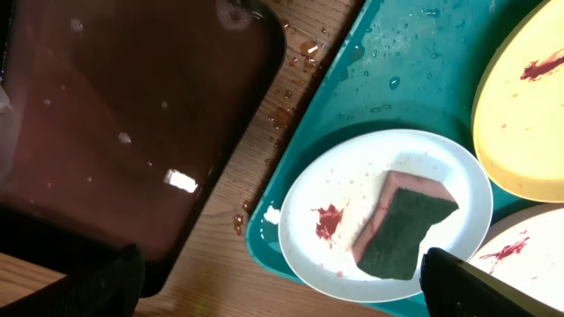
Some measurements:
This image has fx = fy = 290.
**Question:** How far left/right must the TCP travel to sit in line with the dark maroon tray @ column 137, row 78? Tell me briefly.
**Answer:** My estimate is 4.4 inches to the left.

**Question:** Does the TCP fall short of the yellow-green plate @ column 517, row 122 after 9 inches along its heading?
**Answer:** No.

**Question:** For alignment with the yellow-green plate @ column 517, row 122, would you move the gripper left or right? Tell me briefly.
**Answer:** right

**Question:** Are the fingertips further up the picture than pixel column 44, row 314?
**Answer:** Yes.

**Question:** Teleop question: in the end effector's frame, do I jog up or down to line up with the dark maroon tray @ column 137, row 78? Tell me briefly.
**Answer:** Shift up.

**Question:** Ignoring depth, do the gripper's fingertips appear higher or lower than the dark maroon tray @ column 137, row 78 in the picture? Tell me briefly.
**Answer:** The gripper's fingertips are lower in the picture.

